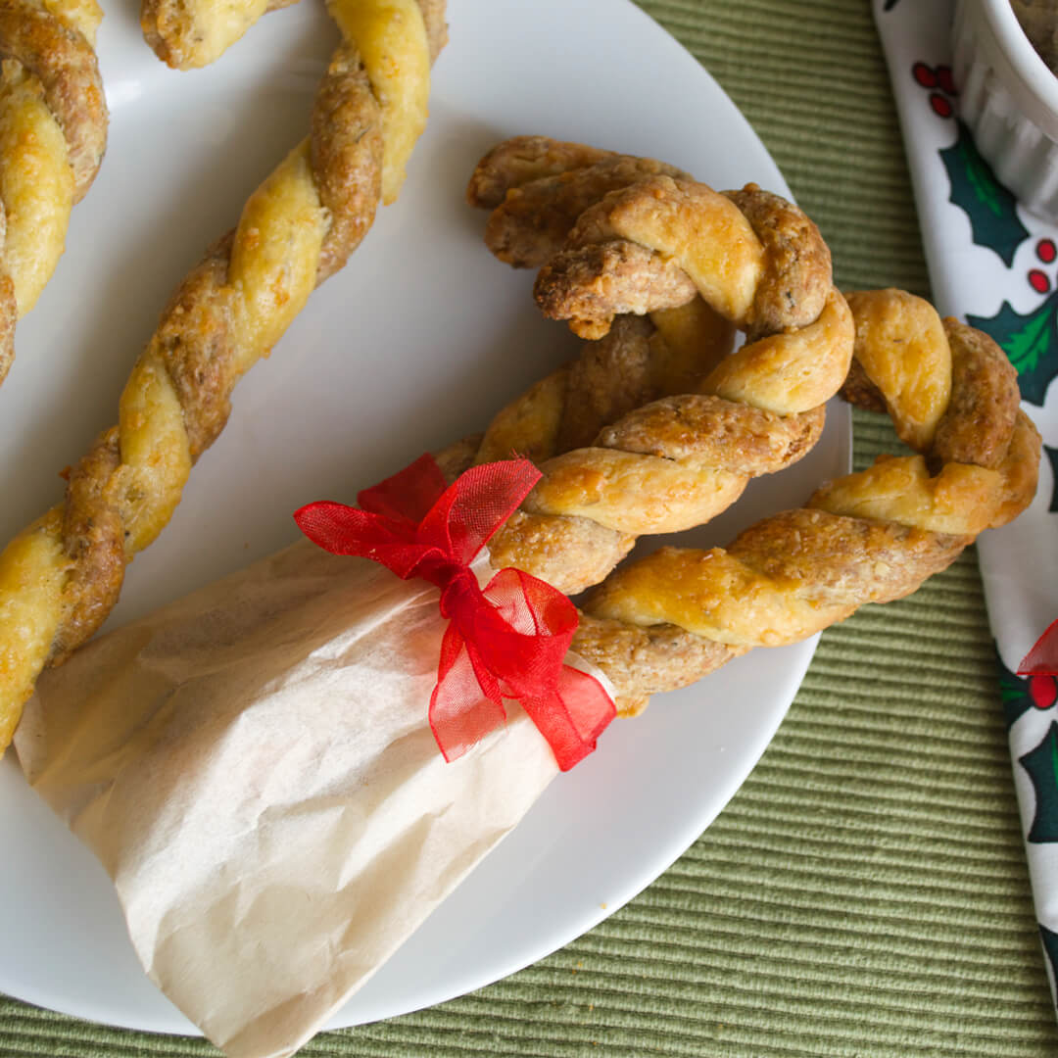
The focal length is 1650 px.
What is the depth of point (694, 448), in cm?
36.5
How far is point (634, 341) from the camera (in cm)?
39.2
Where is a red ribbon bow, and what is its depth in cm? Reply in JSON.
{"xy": [478, 620], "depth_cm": 35.4}
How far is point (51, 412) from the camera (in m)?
0.39
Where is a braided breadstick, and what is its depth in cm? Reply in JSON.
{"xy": [841, 516], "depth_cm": 38.2}
